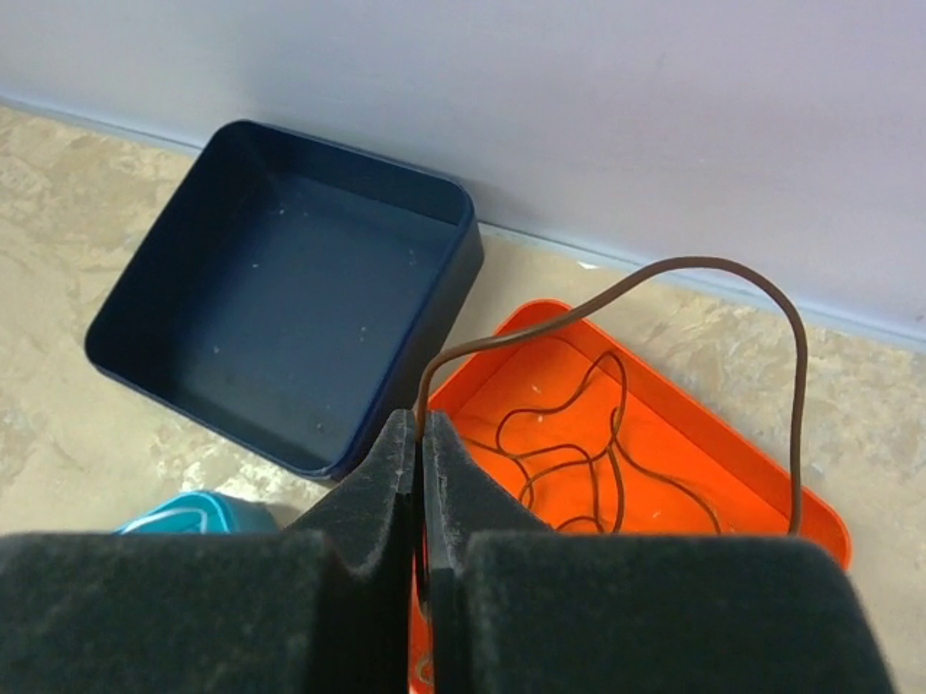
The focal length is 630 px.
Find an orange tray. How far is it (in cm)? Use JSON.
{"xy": [683, 444], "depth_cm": 33.7}
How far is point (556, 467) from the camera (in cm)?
34.1
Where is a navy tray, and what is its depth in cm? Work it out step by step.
Pixel: (275, 318)
Opposite edges: (217, 430), (361, 153)
Size in pixels = √((361 - 217)² + (430 - 153)²) = 312 px
Real size ≈ 19.4 cm
Distance = focal length · real size / size in pixels = 630 · 19.4 / 312 = 39.2 cm
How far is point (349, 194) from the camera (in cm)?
43.4
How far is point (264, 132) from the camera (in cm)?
40.0
